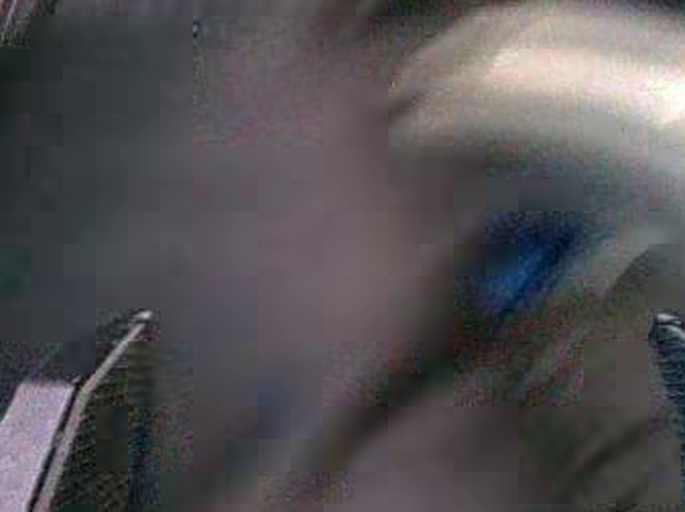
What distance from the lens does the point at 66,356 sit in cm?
9.3

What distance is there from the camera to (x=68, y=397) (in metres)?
0.085

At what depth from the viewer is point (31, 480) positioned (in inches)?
2.97

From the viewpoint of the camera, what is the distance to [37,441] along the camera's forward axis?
0.079m

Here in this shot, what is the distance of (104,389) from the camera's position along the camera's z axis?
9.1 centimetres

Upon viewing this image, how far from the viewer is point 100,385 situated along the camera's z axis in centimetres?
9.0
